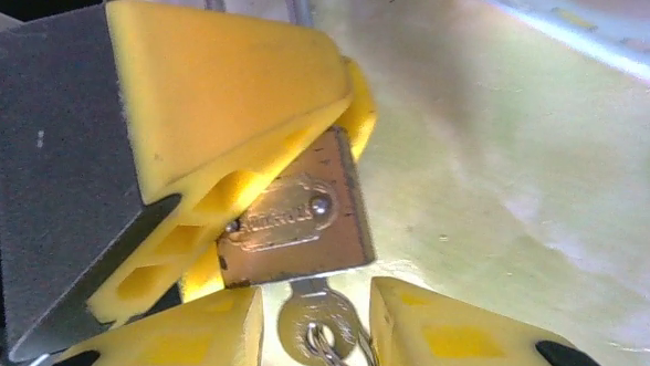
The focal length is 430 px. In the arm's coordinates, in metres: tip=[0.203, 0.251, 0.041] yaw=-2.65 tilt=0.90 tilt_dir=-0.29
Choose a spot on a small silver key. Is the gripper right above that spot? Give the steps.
Small silver key: pixel (316, 327)
Spot straight below the gripper: (316, 299)
Gap right in the image ≈ 0.006 m
Gap up in the image ≈ -0.003 m
Image right, in the arm's axes = (cos(yaw), sin(yaw)) = (cos(-2.65), sin(-2.65)) = (-0.882, -0.472)
Image up, in the arm's axes = (-sin(yaw), cos(yaw)) = (0.472, -0.882)
Move = gap right × image right + gap up × image up = 0.006 × (-0.882, -0.472) + (-0.003) × (0.472, -0.882) = (-0.007, 0.000) m
Target = tip + move = (0.203, 0.251) + (-0.007, 0.000) = (0.196, 0.251) m
Distance to move = √((-0.007)² + 0.000²) = 0.007 m
Lined up (within 0.02 m)? 0.007 < 0.02, so yes
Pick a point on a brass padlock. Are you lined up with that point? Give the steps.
Brass padlock: pixel (299, 208)
Spot straight below the gripper: (316, 299)
Gap right in the image ≈ 0.012 m, after correcting for the viewing angle (in raw pixels, the point is left of the landing spot)
Gap up in the image ≈ 0.020 m
Image right, in the arm's axes = (cos(yaw), sin(yaw)) = (cos(-2.65), sin(-2.65)) = (-0.882, -0.472)
Image up, in the arm's axes = (-sin(yaw), cos(yaw)) = (0.472, -0.882)
Move = gap right × image right + gap up × image up = 0.012 × (-0.882, -0.472) + 0.020 × (0.472, -0.882) = (-0.001, -0.023) m
Target = tip + move = (0.203, 0.251) + (-0.001, -0.023) = (0.202, 0.228) m
Distance to move = √((-0.001)² + (-0.023)²) = 0.023 m
Lined up (within 0.02 m)? 0.023 ≥ 0.02, so no
